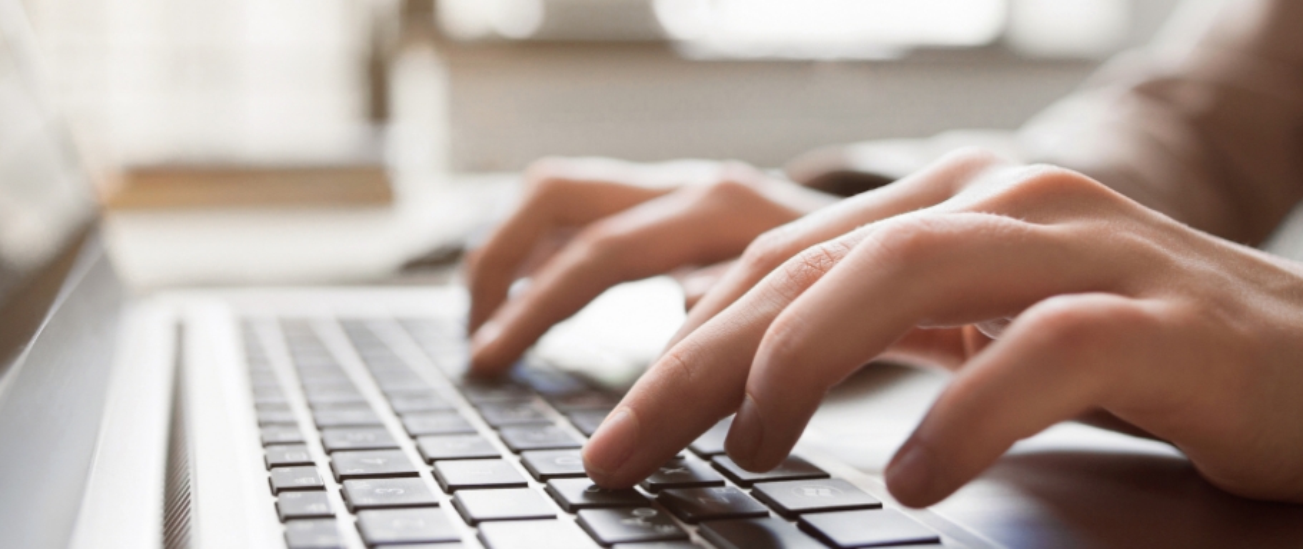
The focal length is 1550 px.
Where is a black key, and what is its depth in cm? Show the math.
Location: (813, 496)
Edge pixels: (751, 493), (881, 502)
Size in pixels = sqrt((881 - 751)^2 + (502 - 493)^2) = 130 px
Physical size ≈ 1.8 cm
Depth = focal length * physical size / size in pixels = 1550 * 1.8 / 130 = 21.5 cm
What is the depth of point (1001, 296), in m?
0.212
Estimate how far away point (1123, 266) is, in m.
0.213
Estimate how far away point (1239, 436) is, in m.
0.216
